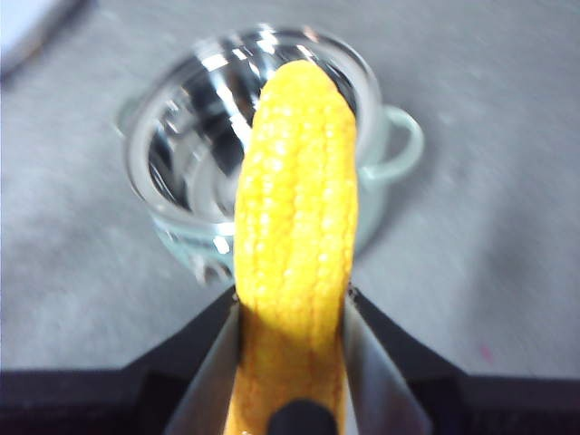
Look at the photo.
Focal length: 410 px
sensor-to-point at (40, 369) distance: 43.3 cm
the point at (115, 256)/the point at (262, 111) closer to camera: the point at (262, 111)
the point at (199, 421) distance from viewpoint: 8.6 cm
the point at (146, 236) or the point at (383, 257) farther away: the point at (146, 236)
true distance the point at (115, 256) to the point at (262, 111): 43.5 cm
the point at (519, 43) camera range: 52.6 cm
